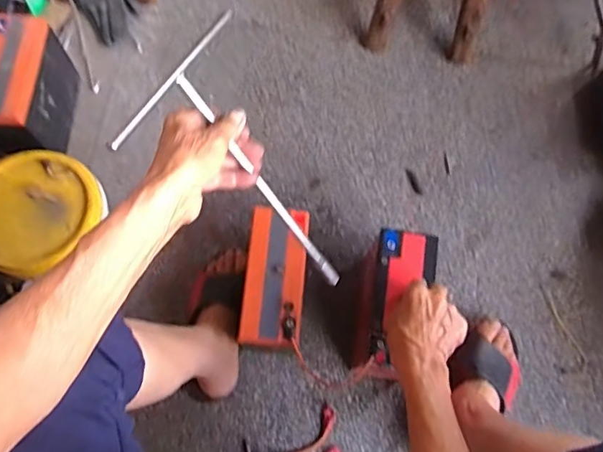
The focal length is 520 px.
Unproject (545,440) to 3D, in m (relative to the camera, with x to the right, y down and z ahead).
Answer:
(0.234, 0.206, 0.509)

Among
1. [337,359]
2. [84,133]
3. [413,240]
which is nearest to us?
[413,240]

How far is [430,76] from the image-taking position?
0.972 meters

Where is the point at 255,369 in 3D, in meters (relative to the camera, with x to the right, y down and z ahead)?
(-0.073, 0.224, 0.811)

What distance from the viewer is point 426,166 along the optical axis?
3.027 ft

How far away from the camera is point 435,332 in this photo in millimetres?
564

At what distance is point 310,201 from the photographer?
0.894 meters

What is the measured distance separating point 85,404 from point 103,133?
2.124 feet

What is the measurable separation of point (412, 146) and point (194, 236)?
16.33 inches

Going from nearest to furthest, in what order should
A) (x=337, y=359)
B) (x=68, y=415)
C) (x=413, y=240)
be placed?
(x=68, y=415) → (x=413, y=240) → (x=337, y=359)

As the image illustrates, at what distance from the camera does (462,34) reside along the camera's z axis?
91.1cm

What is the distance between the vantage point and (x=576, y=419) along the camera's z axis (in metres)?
0.815

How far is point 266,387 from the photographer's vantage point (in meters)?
0.806

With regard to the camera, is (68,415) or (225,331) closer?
(68,415)

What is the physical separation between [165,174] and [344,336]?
523 mm

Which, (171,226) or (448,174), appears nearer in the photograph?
(171,226)

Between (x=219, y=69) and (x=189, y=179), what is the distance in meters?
0.621

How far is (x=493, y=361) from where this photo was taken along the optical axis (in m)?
0.770

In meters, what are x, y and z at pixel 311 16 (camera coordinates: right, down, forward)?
(0.018, -0.405, 1.006)

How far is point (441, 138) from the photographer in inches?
36.99

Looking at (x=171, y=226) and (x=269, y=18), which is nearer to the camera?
(x=171, y=226)

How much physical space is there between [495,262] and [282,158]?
1.315ft

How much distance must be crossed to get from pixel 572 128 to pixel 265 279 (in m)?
0.650
